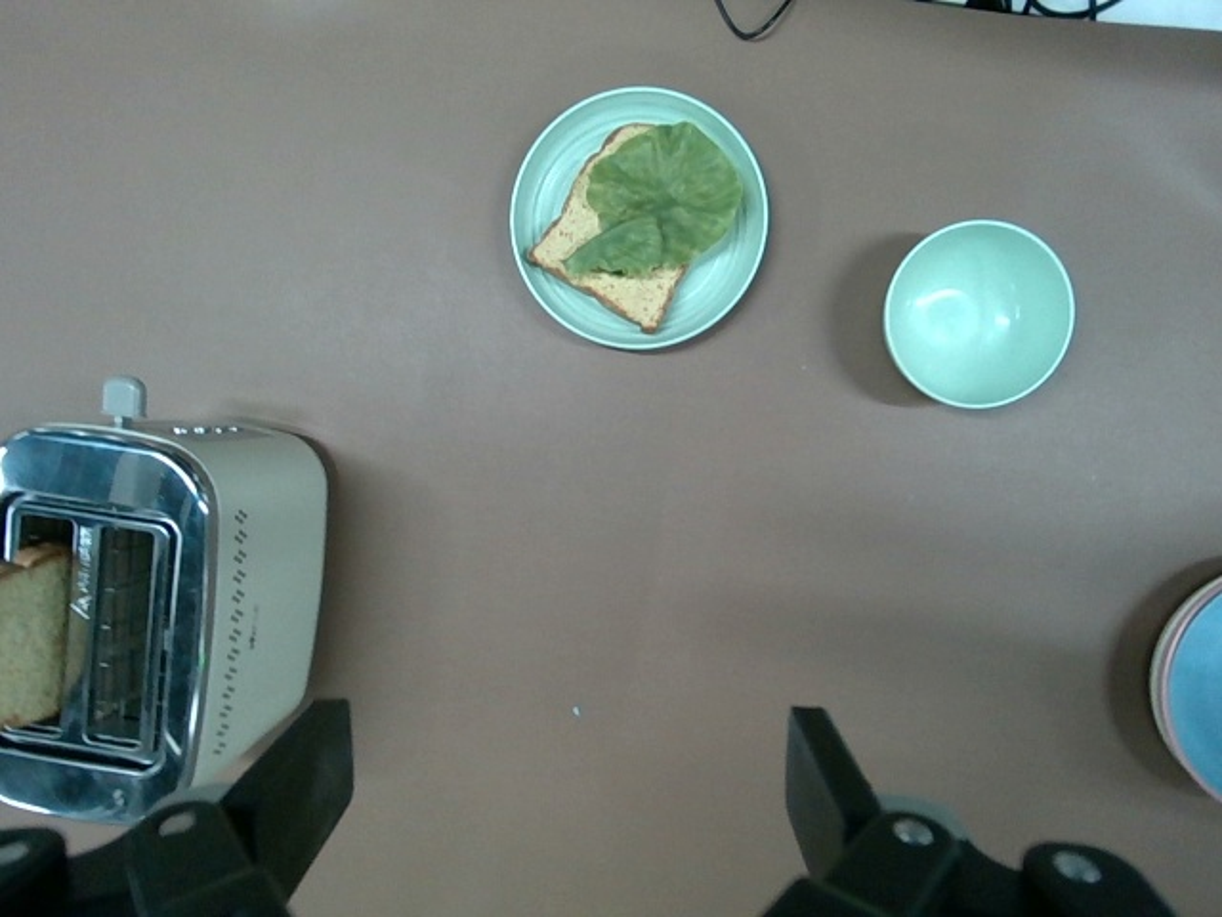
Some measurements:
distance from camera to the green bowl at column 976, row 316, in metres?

Approximately 0.567 m.

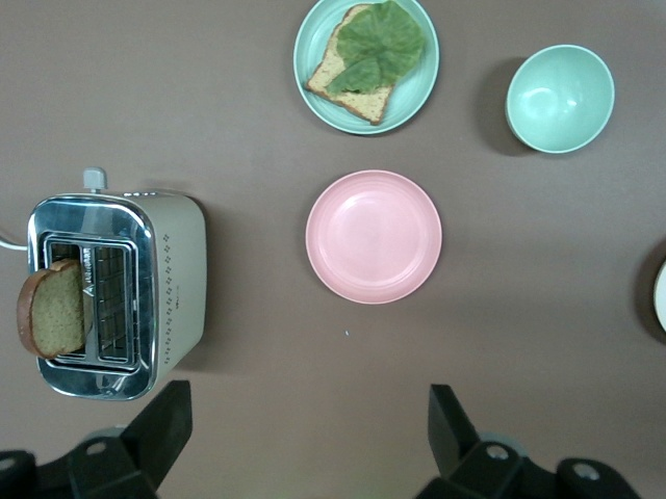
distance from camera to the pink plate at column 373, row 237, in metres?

Approximately 0.611 m.

